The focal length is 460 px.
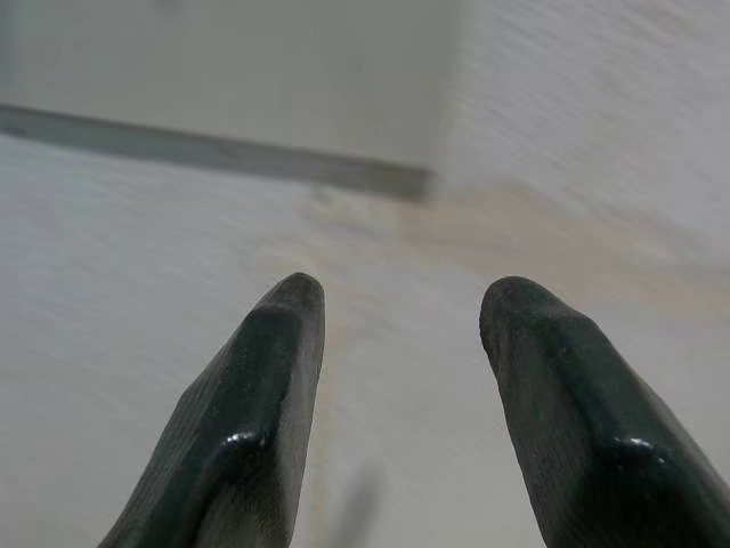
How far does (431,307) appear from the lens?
15.4 cm

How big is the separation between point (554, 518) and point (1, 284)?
21.0 centimetres

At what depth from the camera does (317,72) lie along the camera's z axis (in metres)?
0.122

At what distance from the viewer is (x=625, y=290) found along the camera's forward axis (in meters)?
0.143

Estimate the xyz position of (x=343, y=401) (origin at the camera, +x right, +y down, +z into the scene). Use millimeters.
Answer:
(-8, 51, 177)

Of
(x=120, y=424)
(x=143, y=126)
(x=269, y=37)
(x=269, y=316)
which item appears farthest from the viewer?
(x=120, y=424)

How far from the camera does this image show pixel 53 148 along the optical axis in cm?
15.1

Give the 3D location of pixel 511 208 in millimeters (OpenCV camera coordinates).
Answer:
(43, -18, 136)

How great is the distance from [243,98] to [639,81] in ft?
0.349

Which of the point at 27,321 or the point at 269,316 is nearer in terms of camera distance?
the point at 269,316

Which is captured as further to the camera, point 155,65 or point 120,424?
point 120,424

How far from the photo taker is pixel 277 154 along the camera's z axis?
0.452 feet

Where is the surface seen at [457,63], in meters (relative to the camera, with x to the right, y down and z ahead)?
(0.024, -0.053, 0.119)

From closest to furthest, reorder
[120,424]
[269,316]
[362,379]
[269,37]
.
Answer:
1. [269,316]
2. [269,37]
3. [362,379]
4. [120,424]

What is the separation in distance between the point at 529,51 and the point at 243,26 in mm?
75

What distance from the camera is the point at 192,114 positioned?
136 millimetres

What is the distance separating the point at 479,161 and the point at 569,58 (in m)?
0.034

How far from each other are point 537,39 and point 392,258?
73mm

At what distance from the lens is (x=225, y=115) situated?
13.4cm

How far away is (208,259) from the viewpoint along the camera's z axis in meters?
0.161

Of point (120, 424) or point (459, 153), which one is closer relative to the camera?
point (459, 153)

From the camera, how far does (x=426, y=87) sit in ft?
0.399

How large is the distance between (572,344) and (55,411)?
8.90 inches
